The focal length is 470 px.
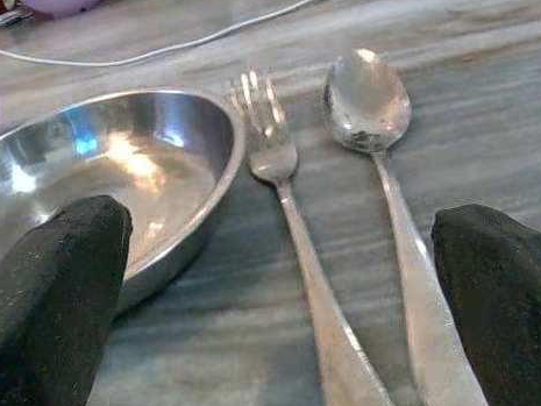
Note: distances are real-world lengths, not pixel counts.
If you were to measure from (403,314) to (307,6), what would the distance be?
31.6cm

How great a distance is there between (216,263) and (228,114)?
0.212 feet

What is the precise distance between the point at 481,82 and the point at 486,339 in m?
0.181

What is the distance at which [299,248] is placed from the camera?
16.4cm

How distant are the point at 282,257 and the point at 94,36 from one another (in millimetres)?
404

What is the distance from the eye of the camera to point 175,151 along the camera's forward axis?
0.217 metres

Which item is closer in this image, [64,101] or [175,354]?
[175,354]

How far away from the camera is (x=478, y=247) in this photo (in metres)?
0.083

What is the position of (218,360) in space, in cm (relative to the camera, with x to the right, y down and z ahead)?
(-1.5, 4.6, 13.7)

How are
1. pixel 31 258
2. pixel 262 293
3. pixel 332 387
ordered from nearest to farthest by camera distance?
pixel 31 258, pixel 332 387, pixel 262 293

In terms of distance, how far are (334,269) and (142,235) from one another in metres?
0.084

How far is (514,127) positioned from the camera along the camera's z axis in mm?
195

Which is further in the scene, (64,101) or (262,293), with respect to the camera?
(64,101)

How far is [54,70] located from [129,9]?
6.12 inches

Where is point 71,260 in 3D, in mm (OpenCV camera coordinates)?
(-30, 9, 71)

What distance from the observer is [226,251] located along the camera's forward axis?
0.173 meters

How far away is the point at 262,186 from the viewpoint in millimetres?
198

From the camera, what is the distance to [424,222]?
16.3 centimetres

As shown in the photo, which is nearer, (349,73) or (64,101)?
(349,73)

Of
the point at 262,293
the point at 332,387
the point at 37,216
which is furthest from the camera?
the point at 37,216

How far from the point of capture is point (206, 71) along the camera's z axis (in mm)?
326

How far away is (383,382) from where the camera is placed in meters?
0.120

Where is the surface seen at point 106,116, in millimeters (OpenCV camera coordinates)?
(-83, -43, 236)
